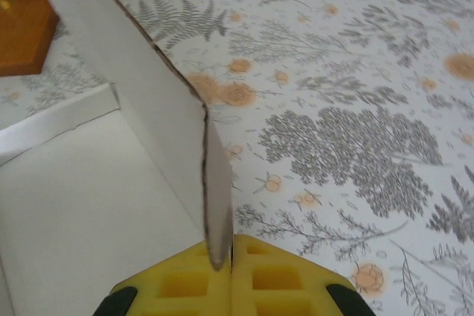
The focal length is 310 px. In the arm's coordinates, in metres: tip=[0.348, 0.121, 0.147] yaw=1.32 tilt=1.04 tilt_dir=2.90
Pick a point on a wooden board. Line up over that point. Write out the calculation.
Wooden board: at (14, 37)
Spot straight below the gripper: (232, 301)
Gap right in the picture ≈ -0.227 m
Gap up in the picture ≈ 0.247 m
Picture right, in the arm's axes = (cos(yaw), sin(yaw)) = (cos(1.32), sin(1.32)) = (0.248, 0.969)
Picture up, in the arm's axes = (-sin(yaw), cos(yaw)) = (-0.969, 0.248)
Move = gap right × picture right + gap up × picture up = -0.227 × (0.248, 0.969) + 0.247 × (-0.969, 0.248) = (-0.296, -0.159) m
Goal = tip + move = (0.348, 0.121) + (-0.296, -0.159) = (0.052, -0.038) m
Distance to move = √((-0.296)² + (-0.159)²) = 0.336 m
Lined up to begin with (within 0.02 m)? 0.336 ≥ 0.02, so no
